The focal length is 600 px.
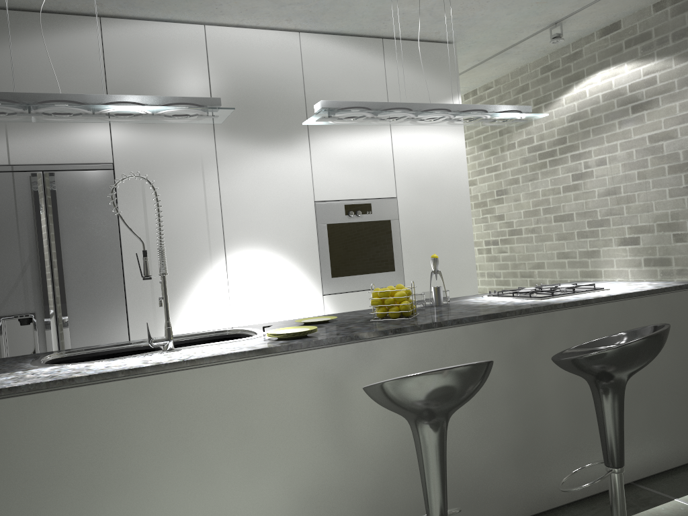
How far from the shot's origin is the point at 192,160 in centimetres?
407

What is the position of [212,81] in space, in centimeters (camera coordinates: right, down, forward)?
(-91, -123, 414)

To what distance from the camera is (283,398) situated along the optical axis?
2299 millimetres

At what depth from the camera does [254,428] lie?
2.25 metres

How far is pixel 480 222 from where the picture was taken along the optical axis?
6.66 m

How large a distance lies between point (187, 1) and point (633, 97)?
3.46 metres

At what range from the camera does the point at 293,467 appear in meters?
2.31

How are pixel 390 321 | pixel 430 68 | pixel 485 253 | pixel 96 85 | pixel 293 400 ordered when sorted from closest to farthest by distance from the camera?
pixel 293 400 < pixel 390 321 < pixel 96 85 < pixel 430 68 < pixel 485 253

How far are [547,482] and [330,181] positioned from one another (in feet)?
8.42

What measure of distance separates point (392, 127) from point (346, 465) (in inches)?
118

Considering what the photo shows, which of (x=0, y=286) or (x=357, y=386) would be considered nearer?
(x=357, y=386)

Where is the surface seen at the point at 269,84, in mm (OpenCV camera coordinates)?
(-537, -1256, 4309)

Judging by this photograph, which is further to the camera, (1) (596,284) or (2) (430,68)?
(2) (430,68)

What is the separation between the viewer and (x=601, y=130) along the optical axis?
16.6ft

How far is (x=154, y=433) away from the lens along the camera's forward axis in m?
2.10

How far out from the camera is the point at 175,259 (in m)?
4.00

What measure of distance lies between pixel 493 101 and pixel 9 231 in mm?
4741

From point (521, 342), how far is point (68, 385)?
1.92 metres

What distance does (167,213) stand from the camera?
399 centimetres

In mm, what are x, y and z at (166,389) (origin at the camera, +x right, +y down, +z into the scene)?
(-633, 468, 2123)

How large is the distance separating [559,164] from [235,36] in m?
3.14

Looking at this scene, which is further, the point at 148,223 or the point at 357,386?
the point at 148,223

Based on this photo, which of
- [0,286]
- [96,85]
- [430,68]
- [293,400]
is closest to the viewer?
[293,400]
